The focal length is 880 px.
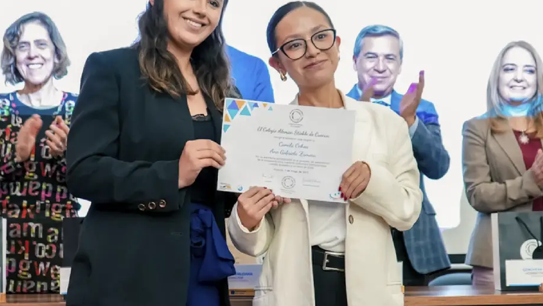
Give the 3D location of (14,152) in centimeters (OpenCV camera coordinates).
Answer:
(-84, 0, 285)

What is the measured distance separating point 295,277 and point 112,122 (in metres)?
0.51

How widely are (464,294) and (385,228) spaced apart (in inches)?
18.6

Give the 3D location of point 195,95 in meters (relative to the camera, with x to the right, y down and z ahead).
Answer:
(-0.16, -0.12, 1.83)

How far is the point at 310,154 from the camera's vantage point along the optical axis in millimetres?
1843

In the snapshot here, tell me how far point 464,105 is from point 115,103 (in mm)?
3097

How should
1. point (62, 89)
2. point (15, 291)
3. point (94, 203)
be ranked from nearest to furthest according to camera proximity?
point (94, 203) → point (15, 291) → point (62, 89)

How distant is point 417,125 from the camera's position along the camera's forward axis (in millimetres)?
3118

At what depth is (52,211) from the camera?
2.84m

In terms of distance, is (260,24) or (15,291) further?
(260,24)

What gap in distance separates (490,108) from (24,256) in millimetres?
1745

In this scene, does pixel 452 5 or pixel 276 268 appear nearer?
pixel 276 268

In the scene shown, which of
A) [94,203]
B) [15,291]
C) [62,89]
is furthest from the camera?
[62,89]

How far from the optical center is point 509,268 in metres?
2.45

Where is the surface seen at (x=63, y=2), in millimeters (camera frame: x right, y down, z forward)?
(-1036, -746, 4361)

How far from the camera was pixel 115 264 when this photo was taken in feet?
5.40

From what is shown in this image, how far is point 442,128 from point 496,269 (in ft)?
6.79

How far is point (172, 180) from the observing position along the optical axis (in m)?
1.64

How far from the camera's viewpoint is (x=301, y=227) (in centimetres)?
190

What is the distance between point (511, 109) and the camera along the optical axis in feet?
10.7

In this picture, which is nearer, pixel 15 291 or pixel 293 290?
pixel 293 290

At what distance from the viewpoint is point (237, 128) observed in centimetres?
177

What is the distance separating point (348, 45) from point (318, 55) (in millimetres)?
2500
